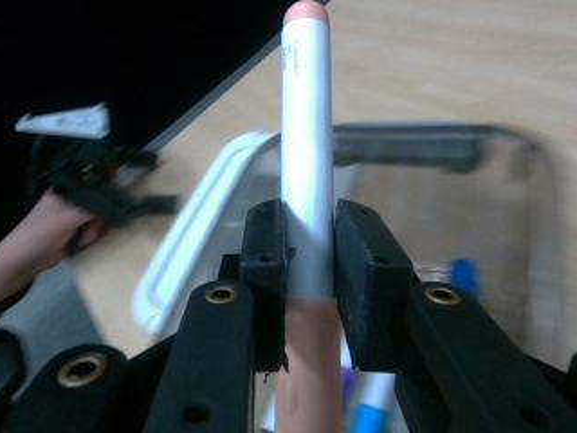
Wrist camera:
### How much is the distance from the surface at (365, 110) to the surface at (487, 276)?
21.8cm.

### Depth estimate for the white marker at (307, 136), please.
11.1cm.

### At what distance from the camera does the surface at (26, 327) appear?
139.0cm.

